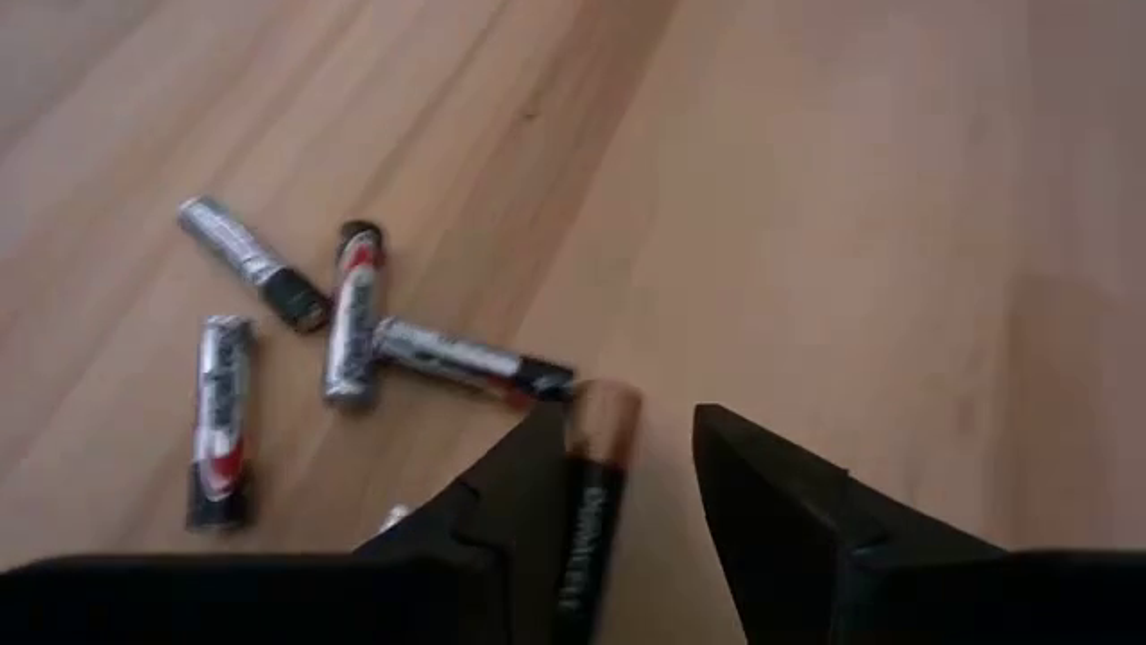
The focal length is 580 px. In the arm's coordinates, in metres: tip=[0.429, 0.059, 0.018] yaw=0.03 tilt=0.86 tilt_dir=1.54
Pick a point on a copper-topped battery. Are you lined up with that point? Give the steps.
Copper-topped battery: pixel (591, 484)
Spot straight below the gripper: (626, 436)
Offset right in the picture ~ -0.007 m
Offset up in the picture ~ -0.011 m
Picture right, in the arm's axes = (cos(yaw), sin(yaw)) = (cos(0.03), sin(0.03)) = (1.000, 0.030)
Picture up, in the arm's axes = (-sin(yaw), cos(yaw)) = (-0.030, 1.000)
Move = offset right * picture right + offset up * picture up = -0.007 * (1.000, 0.030) + (-0.011) * (-0.030, 1.000) = (-0.007, -0.011) m
Target = tip + move = (0.429, 0.059) + (-0.007, -0.011) = (0.422, 0.048) m
Length of the move = sqrt((-0.007)**2 + (-0.011)**2) = 0.013 m
Lined up (within 0.02 m)? 0.013 < 0.02, so yes
